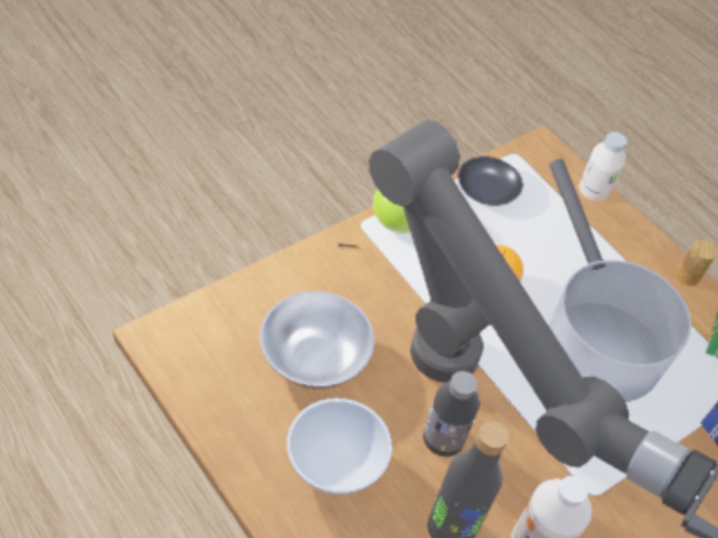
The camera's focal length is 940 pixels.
[INFO] depth order the cylinder at (697, 263) vs the bowl at (338, 446) - farther: The cylinder
[INFO] the bottle at (604, 167) depth from viewpoint: 1.41 meters
[INFO] estimated depth of the pot at (617, 312): 1.32 meters
